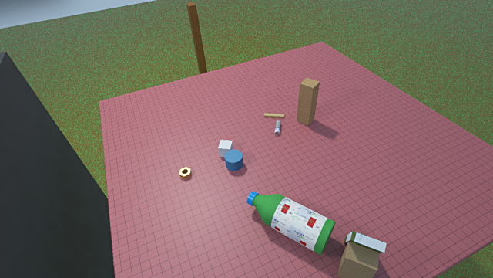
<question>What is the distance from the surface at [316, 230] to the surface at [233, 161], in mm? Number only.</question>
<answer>266</answer>
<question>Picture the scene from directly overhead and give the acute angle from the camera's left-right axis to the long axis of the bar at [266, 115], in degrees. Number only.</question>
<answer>9</answer>
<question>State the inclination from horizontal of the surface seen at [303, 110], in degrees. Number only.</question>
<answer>90</answer>
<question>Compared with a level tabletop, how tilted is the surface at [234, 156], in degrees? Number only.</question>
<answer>0</answer>
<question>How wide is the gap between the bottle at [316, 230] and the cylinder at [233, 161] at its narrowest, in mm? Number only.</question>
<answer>102</answer>
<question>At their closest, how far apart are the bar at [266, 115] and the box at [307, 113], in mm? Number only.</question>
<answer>39</answer>
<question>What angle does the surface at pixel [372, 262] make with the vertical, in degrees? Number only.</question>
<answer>90</answer>
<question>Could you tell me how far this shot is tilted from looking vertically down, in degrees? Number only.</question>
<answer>47</answer>
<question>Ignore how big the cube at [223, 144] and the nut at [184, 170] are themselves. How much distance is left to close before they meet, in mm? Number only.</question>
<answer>87</answer>
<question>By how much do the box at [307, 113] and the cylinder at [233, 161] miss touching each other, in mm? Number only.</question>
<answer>225</answer>
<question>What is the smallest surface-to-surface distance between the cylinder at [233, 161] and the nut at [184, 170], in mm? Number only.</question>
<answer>89</answer>
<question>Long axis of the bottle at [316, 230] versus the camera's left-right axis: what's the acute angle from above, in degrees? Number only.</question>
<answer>34</answer>
